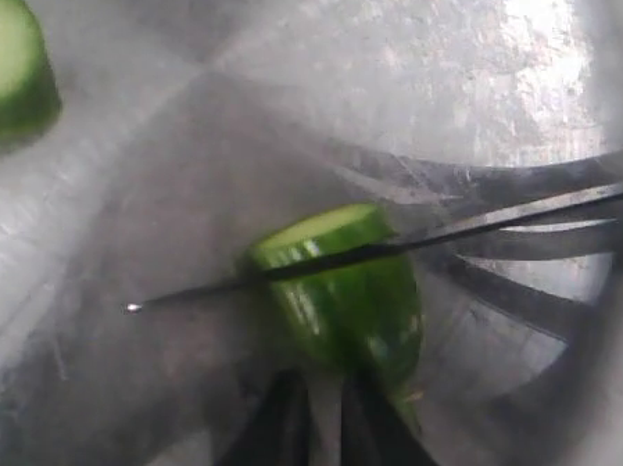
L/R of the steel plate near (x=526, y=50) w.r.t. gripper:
right
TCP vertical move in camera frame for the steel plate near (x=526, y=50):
up
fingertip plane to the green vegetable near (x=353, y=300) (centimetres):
0.7
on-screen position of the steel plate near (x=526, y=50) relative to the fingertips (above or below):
above
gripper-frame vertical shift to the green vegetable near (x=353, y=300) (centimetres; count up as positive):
2.0
